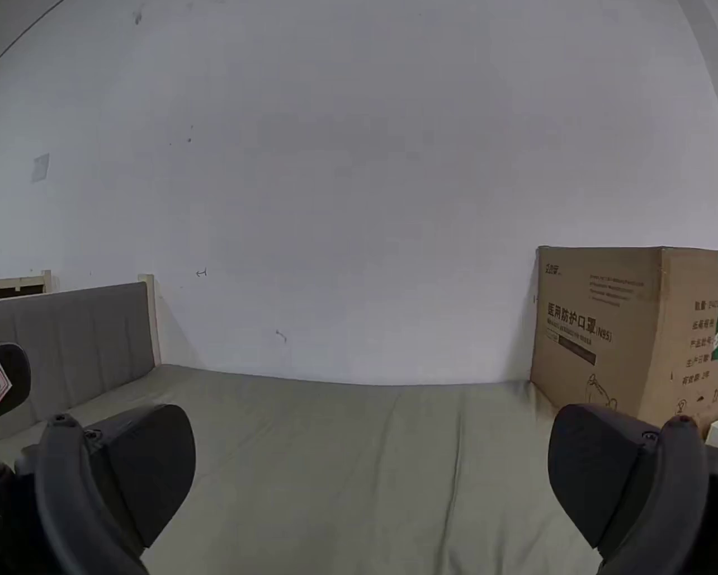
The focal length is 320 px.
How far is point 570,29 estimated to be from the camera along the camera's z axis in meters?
0.845

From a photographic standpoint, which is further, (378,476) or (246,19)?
(246,19)

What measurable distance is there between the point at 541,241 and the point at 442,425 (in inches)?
28.05

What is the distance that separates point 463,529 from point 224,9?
1.962 m

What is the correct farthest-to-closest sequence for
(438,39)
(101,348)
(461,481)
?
1. (438,39)
2. (101,348)
3. (461,481)

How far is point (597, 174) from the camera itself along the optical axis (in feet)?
3.060

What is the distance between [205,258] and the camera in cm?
113.3

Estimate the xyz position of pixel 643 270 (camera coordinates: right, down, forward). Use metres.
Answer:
(0.572, -0.019, 0.469)

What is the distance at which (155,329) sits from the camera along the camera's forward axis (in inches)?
46.21

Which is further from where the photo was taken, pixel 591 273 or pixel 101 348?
pixel 101 348

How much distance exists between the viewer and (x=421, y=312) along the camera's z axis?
42.24 inches

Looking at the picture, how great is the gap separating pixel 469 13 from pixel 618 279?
1.151 meters

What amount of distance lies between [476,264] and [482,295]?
0.111 m

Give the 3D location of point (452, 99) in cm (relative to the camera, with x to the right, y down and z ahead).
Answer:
(33.3, -66.7, 97.1)

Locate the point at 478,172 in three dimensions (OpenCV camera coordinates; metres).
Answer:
(0.415, -0.392, 0.997)

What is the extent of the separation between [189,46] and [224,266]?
1.056m

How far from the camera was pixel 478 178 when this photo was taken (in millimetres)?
1000

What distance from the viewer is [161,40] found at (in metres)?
1.045

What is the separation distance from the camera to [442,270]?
105.1 centimetres

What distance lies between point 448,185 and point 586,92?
0.755 meters

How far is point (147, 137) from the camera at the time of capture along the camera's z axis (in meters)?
1.105

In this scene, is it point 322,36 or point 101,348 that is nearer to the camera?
point 101,348

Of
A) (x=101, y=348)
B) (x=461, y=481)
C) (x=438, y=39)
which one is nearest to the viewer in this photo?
(x=461, y=481)
